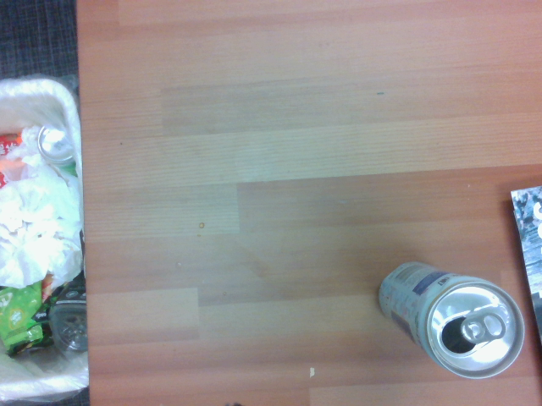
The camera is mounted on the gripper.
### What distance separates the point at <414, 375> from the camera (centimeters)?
43.2 cm

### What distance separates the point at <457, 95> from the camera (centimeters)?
44.6 cm

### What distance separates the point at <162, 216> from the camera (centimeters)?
44.2 cm

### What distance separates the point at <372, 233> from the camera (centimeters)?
43.9 cm

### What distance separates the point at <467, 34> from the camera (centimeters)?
45.1 cm

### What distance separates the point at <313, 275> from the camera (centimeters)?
43.7 cm

